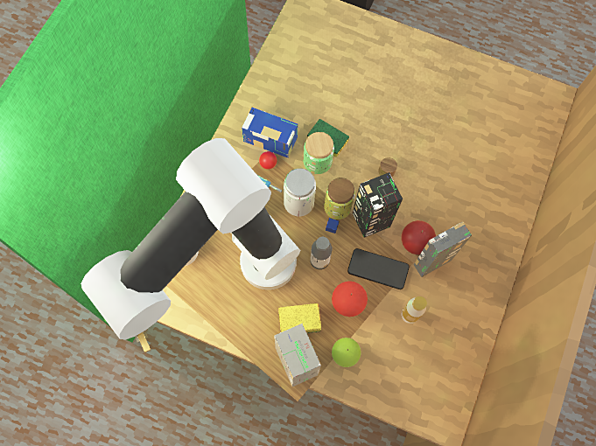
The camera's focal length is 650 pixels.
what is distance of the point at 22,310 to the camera 7.7 feet or so.
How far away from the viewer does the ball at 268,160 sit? 5.3 feet or so.
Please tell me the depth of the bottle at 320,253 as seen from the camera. Maybe 4.8 feet.
